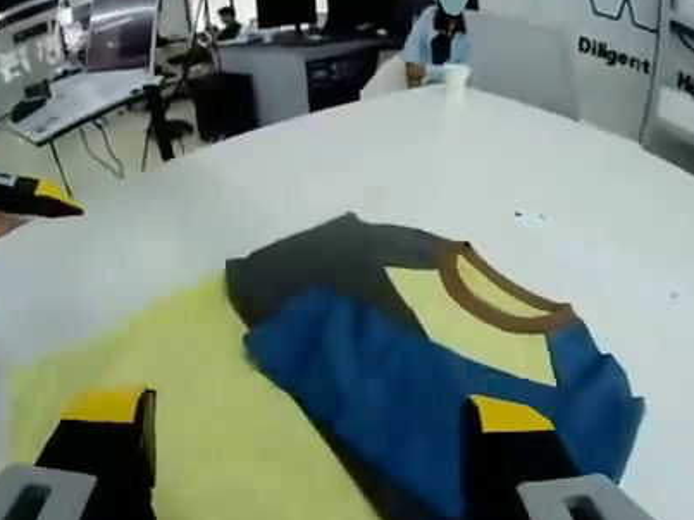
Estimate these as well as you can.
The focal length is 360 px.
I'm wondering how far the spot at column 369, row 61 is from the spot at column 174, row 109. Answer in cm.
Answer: About 243.2 cm apart.
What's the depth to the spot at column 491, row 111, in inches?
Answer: About 30.0 in from the camera.
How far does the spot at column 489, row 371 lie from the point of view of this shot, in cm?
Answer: I'd say 24.4 cm.
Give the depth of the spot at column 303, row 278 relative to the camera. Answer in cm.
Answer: The camera is 31.4 cm from the spot at column 303, row 278.
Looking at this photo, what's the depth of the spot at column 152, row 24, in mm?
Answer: It's roughly 463 mm from the lens.
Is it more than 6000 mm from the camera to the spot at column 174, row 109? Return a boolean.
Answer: False
